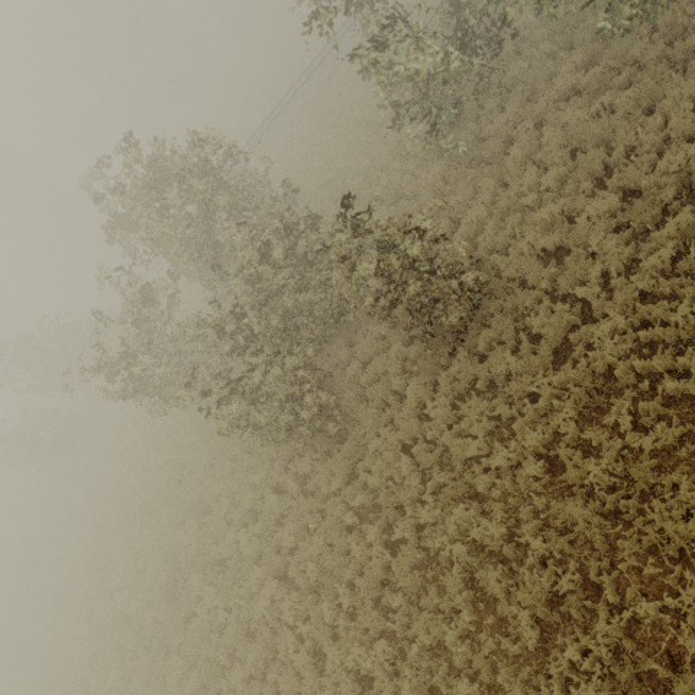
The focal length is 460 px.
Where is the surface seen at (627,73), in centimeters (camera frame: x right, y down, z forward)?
(667, -648, 1153)

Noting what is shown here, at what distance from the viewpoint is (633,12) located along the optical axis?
30.7 feet

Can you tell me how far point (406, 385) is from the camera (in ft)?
39.4

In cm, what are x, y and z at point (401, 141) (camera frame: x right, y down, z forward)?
(197, -743, 1742)

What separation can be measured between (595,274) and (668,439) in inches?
144

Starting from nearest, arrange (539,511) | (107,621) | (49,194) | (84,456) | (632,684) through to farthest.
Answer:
(632,684), (539,511), (107,621), (84,456), (49,194)

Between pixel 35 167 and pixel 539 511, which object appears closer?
pixel 539 511

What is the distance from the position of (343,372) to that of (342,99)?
17.5 m

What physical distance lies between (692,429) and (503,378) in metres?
3.45

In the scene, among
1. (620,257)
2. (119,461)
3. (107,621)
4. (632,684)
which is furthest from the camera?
(119,461)

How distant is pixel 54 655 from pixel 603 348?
2250 centimetres

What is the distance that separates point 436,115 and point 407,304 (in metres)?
6.22

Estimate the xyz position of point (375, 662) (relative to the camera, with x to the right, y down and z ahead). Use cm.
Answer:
(54, 604, 847)

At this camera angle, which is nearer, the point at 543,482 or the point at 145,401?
the point at 543,482

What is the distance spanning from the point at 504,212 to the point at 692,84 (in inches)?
166

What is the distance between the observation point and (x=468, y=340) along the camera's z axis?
1061 centimetres

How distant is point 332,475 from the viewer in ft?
40.0

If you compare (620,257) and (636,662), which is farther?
(620,257)

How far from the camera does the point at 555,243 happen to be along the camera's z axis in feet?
35.3

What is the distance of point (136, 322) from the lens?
51.2ft
